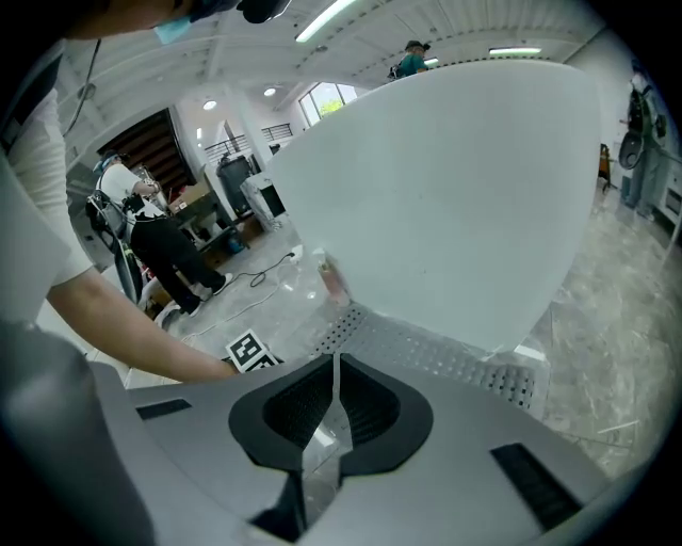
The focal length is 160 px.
Prompt: How far does the camera sit from point <279, 193> in centimeters?
Response: 48 cm

Prompt: Point to the white tub wall, then give the depth in centimeters.
Response: <448, 192>, 20 cm

Prompt: Point <352, 156> is how far from the camera in centimeters?
Response: 26 cm

Prompt: Give a pixel on the mat, and its distance along the optical axis in centimeters.
Response: <426, 356>, 38 cm

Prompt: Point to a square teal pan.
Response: Can't see any square teal pan

